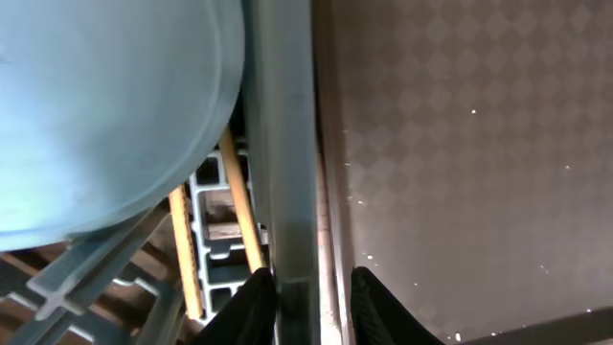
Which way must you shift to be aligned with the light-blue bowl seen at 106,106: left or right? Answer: left
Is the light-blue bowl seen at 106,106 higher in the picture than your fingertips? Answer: yes
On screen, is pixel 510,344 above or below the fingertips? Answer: below
